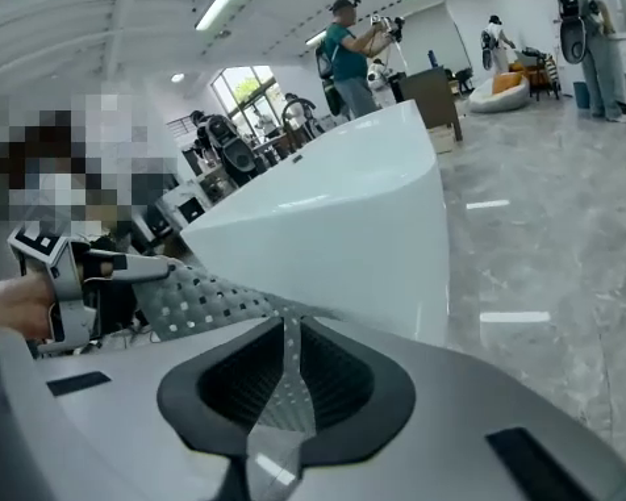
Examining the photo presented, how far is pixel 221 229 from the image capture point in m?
0.457

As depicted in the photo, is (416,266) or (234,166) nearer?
(416,266)

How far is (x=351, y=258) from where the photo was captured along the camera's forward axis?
30.1 cm

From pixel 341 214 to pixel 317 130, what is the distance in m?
4.587

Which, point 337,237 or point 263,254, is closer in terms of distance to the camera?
point 337,237

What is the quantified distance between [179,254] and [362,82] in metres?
3.052

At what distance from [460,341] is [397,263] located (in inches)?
19.21

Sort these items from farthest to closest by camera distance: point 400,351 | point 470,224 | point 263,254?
1. point 470,224
2. point 263,254
3. point 400,351

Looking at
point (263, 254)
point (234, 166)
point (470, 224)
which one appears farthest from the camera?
point (234, 166)

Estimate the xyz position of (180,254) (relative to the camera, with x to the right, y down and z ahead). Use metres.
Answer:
(-1.855, 0.105, 2.485)

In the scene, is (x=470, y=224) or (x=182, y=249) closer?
(x=470, y=224)

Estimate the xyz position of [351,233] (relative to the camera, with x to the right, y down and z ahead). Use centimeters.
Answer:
(5.4, -2.3, 27.4)

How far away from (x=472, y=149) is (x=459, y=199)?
89.2 cm

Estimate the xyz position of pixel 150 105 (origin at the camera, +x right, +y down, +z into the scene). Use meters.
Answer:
(-2.309, -1.980, 1.823)

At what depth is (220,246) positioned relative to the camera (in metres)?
0.508

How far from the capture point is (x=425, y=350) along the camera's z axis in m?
0.074

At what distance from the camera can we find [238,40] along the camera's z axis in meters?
2.292

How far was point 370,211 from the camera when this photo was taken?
0.243 metres

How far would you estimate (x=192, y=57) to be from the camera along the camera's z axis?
2089 mm

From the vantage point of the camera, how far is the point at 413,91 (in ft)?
4.794

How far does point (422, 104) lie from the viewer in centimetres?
151.4

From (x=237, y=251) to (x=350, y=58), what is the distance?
76.37 inches

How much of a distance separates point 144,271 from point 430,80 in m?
2.345
